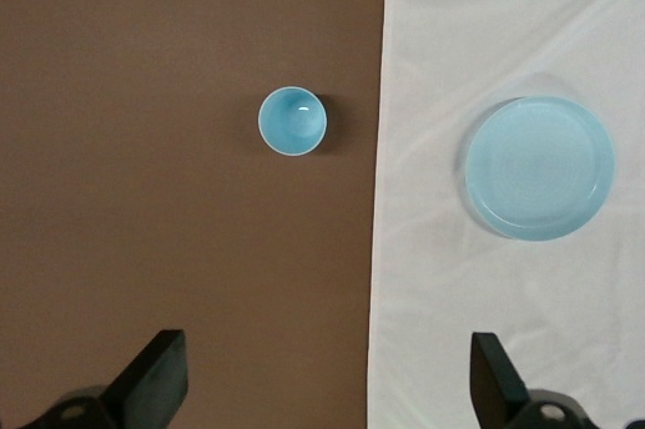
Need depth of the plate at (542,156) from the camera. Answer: ~61.0 cm
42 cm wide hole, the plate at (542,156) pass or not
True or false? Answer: True
